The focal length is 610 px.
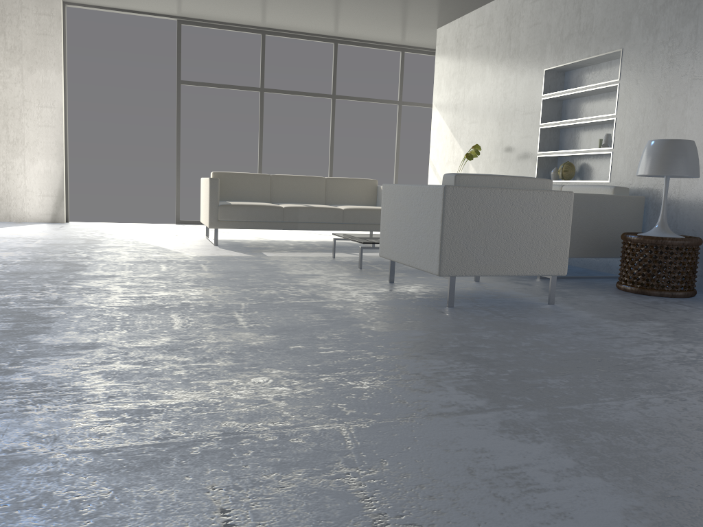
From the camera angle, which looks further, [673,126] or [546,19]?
[546,19]

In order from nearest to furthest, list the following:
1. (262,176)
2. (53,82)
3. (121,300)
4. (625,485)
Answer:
(625,485) < (121,300) < (262,176) < (53,82)

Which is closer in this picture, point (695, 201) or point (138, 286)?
point (138, 286)

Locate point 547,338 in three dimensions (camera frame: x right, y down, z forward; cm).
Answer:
(78, 30, 243)

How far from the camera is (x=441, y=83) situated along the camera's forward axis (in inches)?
285

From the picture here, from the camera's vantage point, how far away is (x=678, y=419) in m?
1.59

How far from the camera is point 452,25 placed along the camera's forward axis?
275 inches

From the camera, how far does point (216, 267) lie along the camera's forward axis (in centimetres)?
399

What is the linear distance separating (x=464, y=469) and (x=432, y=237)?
1.84 m

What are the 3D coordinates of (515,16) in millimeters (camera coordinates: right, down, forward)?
(1564, -2364, 5815)

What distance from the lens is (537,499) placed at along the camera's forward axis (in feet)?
3.74

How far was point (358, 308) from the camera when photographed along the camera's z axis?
2.87 m

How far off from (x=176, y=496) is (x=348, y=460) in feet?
1.16

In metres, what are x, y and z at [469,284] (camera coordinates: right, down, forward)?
(0.73, 0.13, 3.76)

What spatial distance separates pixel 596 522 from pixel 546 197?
2.22 metres

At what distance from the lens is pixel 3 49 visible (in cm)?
666

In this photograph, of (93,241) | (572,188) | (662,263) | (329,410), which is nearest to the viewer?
(329,410)

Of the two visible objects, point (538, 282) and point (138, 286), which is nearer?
point (138, 286)

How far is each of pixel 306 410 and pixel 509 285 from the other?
2533 mm

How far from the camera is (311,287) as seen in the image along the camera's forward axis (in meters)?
3.41

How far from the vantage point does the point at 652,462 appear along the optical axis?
1325 mm

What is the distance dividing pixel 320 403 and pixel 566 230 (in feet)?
6.60

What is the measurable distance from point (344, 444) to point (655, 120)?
151 inches
